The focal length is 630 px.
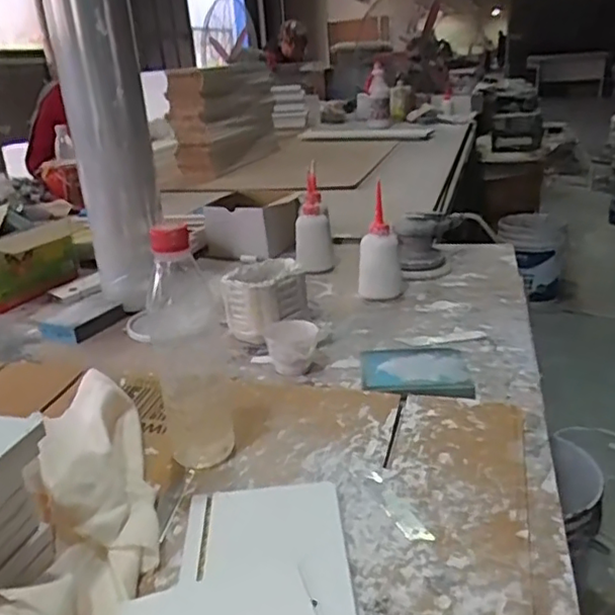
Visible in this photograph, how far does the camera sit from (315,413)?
64.5cm

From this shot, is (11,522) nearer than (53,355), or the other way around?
(11,522)

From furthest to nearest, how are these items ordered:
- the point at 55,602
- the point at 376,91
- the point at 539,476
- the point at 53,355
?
the point at 376,91
the point at 53,355
the point at 539,476
the point at 55,602

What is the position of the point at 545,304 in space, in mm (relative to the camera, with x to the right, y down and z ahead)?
(1034, -11, 2756)

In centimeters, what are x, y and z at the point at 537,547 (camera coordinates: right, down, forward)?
(17.0, 17.8, 47.0)

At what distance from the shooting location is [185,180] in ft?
6.601

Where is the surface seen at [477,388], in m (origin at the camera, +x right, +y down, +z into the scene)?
(0.184, 0.088, 0.685)

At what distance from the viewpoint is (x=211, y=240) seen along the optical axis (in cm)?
117.4

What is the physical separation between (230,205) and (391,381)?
1.863ft

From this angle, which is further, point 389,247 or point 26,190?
point 26,190

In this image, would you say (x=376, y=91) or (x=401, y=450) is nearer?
(x=401, y=450)

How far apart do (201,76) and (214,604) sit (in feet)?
5.346

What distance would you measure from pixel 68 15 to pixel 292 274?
0.438 meters

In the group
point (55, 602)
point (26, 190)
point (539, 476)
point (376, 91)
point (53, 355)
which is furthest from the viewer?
point (376, 91)

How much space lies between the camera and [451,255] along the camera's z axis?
112.8cm

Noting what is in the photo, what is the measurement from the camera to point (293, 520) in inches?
19.22

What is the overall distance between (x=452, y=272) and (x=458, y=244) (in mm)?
123

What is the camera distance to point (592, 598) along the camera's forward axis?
4.483 feet

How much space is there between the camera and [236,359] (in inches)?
31.23

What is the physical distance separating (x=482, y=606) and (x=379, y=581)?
2.79 inches

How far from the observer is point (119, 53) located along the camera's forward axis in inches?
32.70

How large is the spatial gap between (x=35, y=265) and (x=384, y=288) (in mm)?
587

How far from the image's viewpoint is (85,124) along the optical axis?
33.84 inches
